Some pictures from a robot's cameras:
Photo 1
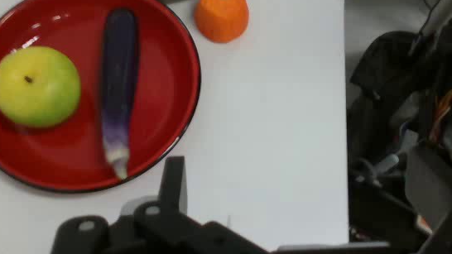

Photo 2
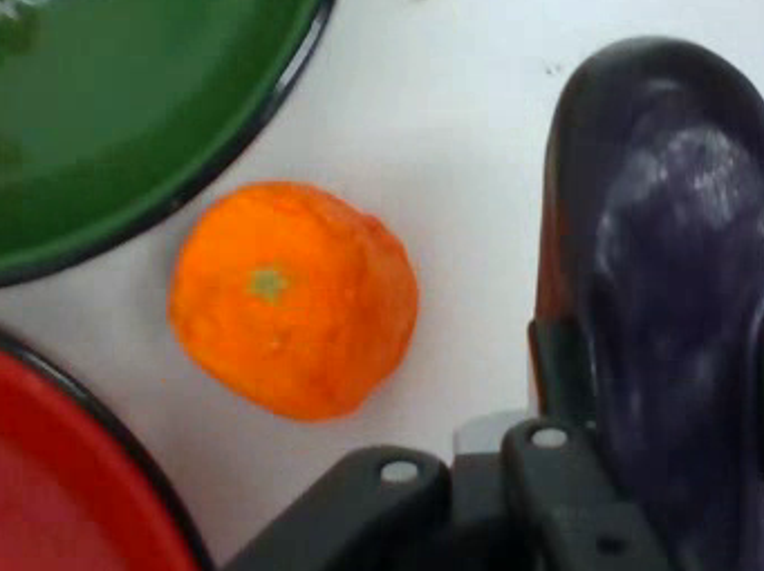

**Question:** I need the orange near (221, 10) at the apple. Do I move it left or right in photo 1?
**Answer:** left

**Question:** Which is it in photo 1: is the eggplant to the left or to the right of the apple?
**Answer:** right

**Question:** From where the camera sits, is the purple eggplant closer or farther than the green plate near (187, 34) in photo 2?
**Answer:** closer

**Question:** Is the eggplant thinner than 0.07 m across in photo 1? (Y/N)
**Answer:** Y

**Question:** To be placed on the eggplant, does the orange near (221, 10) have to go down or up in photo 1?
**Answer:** down

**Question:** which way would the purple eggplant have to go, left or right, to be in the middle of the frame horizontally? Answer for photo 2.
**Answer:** left

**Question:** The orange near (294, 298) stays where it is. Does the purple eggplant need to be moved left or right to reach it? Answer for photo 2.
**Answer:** left

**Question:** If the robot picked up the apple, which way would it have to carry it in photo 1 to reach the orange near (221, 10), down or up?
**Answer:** up

